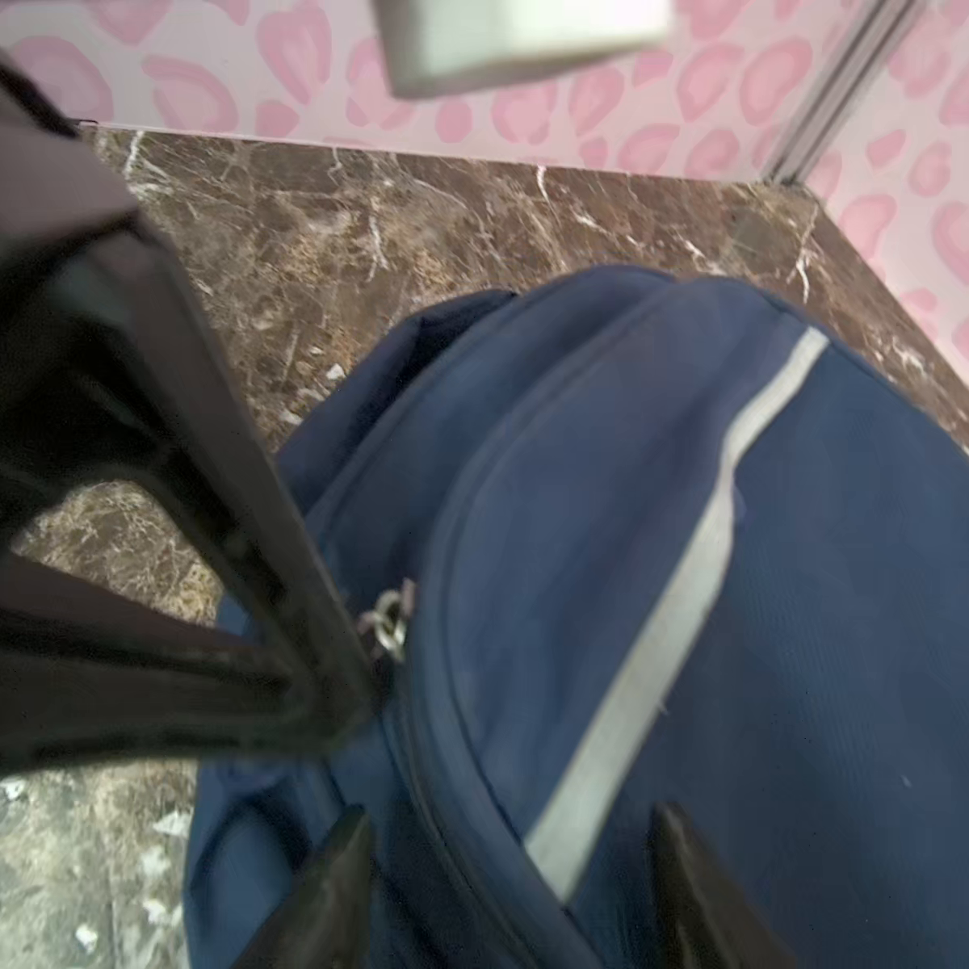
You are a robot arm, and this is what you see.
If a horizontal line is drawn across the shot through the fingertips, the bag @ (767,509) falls above it.
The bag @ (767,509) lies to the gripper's right.
